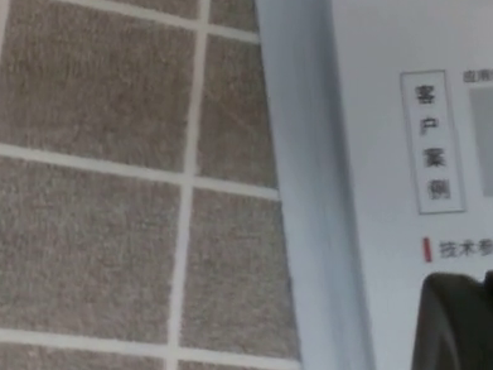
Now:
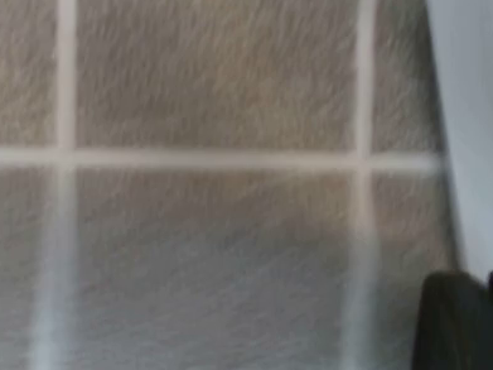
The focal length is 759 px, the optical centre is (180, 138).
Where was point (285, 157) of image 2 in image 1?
[155, 14]
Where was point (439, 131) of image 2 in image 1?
[255, 19]
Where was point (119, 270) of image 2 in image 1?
[36, 60]
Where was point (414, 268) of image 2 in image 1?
[230, 99]
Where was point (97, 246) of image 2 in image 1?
[24, 43]
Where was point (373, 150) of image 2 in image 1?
[212, 22]
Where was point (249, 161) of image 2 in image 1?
[130, 11]
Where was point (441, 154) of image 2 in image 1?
[255, 33]
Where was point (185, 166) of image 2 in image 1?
[89, 6]
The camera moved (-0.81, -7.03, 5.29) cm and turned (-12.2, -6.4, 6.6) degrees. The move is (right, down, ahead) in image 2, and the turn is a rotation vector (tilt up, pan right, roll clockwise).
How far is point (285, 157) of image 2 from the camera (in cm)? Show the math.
Same point in image 1: (155, 14)
Lens distortion: small
With the camera's turn undone = (155, 14) rotated by (12.2, 6.4, -6.6) degrees = (216, -162)
Disparity in y = -162 − 157 = -319 px
Pixels from centre = -162 − 138 = -300 px
Depth = (focal length × move down − pixels from centre × move ahead) / disparity = (759 × (-7.03) − (-300) × 5.29) / (-319) = (-5335.77 − (-1587)) / (-319) = -3748.77 / (-319) = 11.8 cm
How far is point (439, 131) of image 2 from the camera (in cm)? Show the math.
Same point in image 1: (255, 19)
Lens distortion: small
With the camera's turn undone = (255, 19) rotated by (12.2, 6.4, -6.6) degrees = (324, -172)
Disparity in y = -172 − 131 = -303 px
Pixels from centre = -172 − 138 = -310 px
Depth = (focal length × move down − pixels from centre × move ahead) / disparity = (759 × (-7.03) − (-310) × 5.29) / (-303) = (-5335.77 − (-1639.9)) / (-303) = -3695.87 / (-303) = 12.2 cm
